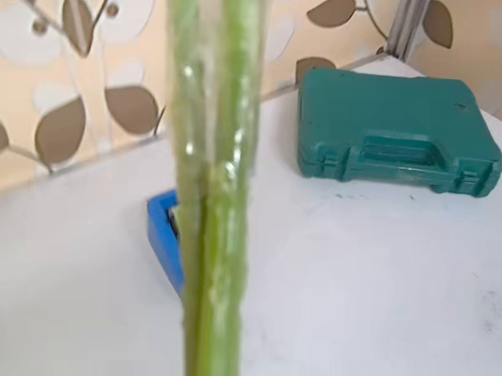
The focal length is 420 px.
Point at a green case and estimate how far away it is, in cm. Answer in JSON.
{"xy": [386, 128], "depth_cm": 54.4}
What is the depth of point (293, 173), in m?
0.570
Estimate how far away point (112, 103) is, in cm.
58.5
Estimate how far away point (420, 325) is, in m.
0.417
